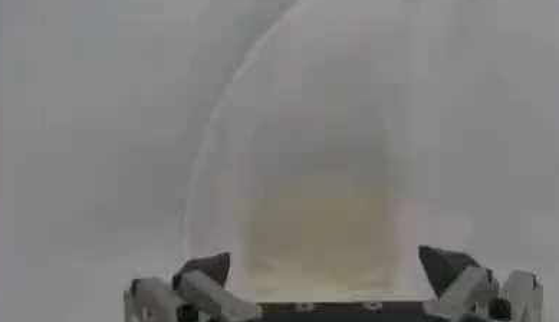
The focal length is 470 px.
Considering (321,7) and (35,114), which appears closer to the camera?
(321,7)

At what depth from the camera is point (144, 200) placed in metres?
0.266

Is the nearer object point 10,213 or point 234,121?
point 234,121

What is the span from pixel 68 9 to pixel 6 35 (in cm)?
3.7

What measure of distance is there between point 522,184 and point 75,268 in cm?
25.6

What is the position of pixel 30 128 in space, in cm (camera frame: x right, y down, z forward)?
(-13.7, -1.8, 26.5)

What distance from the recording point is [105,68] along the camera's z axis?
10.25 inches

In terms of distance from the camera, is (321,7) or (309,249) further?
(309,249)

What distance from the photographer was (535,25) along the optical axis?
0.782 feet

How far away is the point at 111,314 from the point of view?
0.272 meters

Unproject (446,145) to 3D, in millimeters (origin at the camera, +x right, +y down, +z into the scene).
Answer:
(92, -8, 254)

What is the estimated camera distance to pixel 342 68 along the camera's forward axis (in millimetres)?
246

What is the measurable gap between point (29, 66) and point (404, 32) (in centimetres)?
20.5

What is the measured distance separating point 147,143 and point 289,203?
3.36 inches

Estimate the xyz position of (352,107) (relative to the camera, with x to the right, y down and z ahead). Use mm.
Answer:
(40, -29, 252)

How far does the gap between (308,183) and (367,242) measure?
4.7 centimetres

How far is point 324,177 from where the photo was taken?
257 mm

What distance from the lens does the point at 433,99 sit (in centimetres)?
25.1

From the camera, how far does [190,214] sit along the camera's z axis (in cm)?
25.1

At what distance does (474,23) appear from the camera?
0.240m

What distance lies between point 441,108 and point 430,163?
3.1 cm
